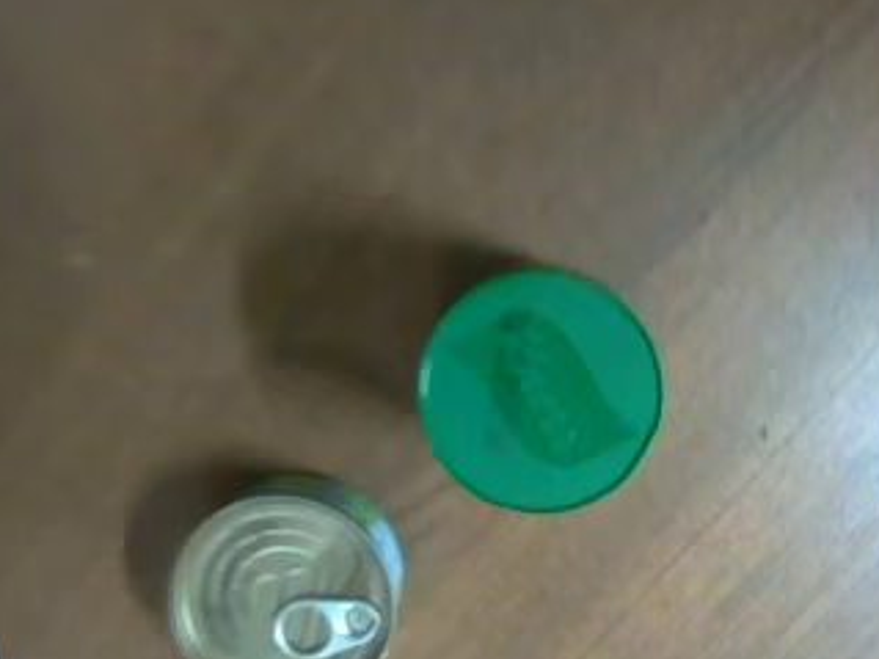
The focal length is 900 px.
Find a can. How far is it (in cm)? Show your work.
Position in the image: (290, 561)
Opposite edges: (172, 592), (400, 592)
Span in pixels = 400 - 172 = 228 px
True span: about 7.7 cm
Depth = focal length * true span / span in pixels = 900 * 7.7 / 228 = 30.4 cm
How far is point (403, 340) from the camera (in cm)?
32.2
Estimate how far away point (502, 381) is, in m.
0.238
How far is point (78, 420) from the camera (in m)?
0.327
